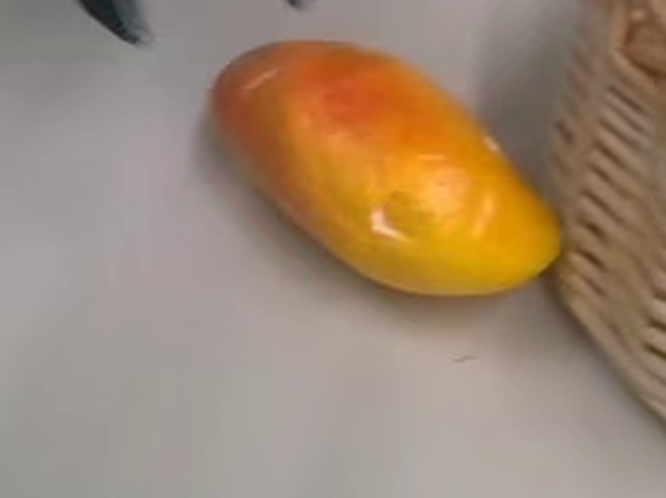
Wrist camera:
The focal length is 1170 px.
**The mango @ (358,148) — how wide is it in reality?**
Roughly 0.051 meters.

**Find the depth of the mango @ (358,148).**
Roughly 0.303 meters.

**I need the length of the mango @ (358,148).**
Roughly 0.099 meters.

